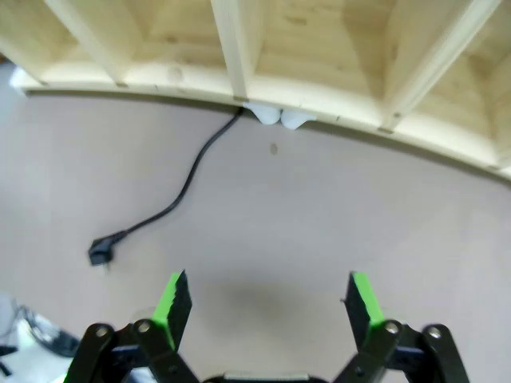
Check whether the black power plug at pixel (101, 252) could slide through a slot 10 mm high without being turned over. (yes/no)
no
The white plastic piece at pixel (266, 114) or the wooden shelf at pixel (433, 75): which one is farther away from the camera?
the white plastic piece
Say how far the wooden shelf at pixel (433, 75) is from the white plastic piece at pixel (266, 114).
237 mm
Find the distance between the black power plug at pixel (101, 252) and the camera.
357 mm
